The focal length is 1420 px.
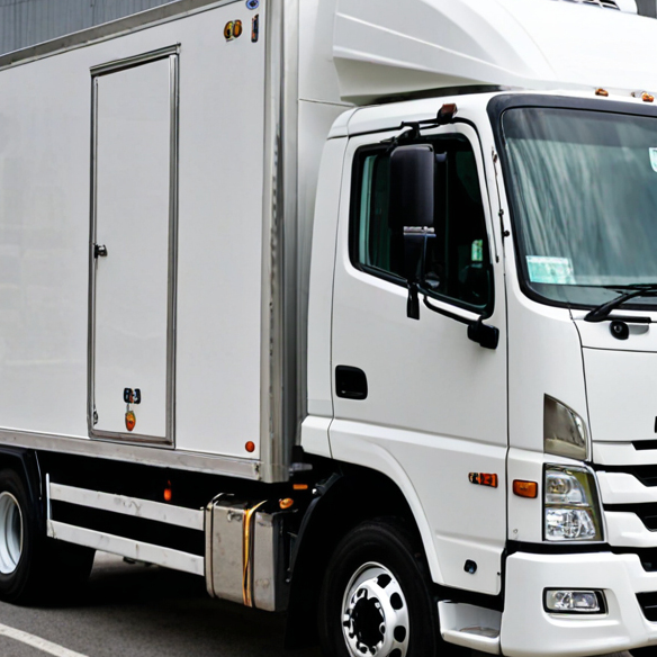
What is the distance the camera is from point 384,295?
624 cm

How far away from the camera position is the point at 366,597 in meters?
6.36

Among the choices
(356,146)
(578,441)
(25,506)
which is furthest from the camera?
(25,506)

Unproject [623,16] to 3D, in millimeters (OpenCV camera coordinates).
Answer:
(1458, -1542, 6947)

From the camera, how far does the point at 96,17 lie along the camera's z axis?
3576cm

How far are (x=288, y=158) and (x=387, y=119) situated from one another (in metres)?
0.61

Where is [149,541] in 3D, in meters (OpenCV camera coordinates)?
(-0.99, 1.17, 7.86)

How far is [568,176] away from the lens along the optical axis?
19.3 ft

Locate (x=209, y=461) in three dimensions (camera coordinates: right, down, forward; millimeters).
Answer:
(-590, 664, 7101)

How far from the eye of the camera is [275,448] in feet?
22.1

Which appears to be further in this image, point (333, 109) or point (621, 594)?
point (333, 109)

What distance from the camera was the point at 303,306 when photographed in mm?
6793

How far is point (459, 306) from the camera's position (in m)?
5.85

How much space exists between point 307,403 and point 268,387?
0.66 ft

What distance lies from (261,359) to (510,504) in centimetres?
166

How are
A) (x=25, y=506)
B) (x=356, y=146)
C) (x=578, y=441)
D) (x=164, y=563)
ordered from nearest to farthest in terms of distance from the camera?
1. (x=578, y=441)
2. (x=356, y=146)
3. (x=164, y=563)
4. (x=25, y=506)

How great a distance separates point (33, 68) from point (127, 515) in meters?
2.86

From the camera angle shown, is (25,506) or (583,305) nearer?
(583,305)

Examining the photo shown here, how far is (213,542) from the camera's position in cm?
713

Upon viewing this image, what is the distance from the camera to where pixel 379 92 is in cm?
658

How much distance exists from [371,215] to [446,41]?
33.2 inches

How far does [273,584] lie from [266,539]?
0.71 feet
